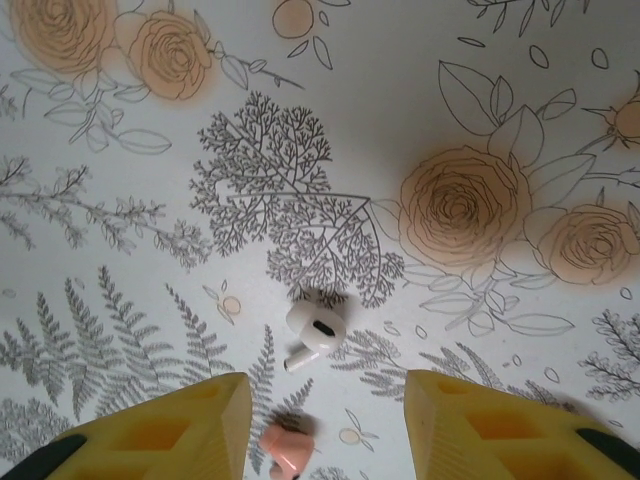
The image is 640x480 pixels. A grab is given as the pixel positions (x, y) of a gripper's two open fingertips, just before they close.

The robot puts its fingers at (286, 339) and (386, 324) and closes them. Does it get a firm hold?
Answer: No

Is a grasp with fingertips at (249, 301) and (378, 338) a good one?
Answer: No

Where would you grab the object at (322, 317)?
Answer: [[290, 366], [349, 273]]

